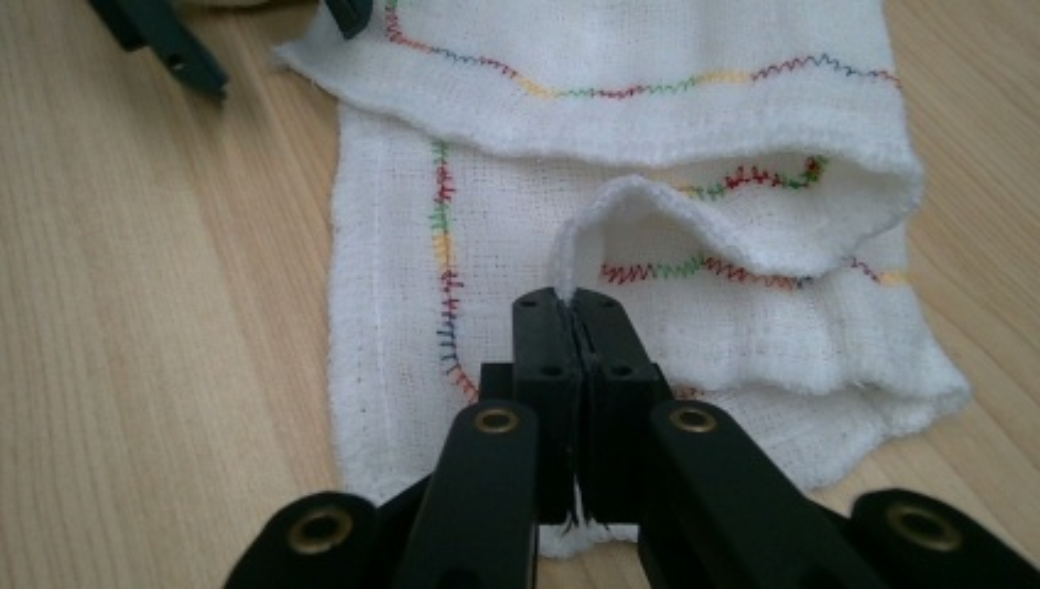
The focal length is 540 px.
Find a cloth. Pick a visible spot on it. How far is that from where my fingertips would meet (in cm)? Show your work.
Where the fingertips would meet: at (561, 325), depth ≈ 11.2 cm
Cloth: at (648, 153), depth ≈ 13.5 cm
Ahead = object depth - fingertip depth = 13.5 - 11.2 = 2.3 cm
Right of the fingertips ≈ 2.4 cm
Down from the fingertips ≈ -4.2 cm
Total distance = √(ahead² + right² + down²) = √(2.3² + 2.4² + (-4.2)²) = 5.4 cm
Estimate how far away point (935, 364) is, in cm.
12.9
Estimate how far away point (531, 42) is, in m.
0.156
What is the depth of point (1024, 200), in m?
0.163
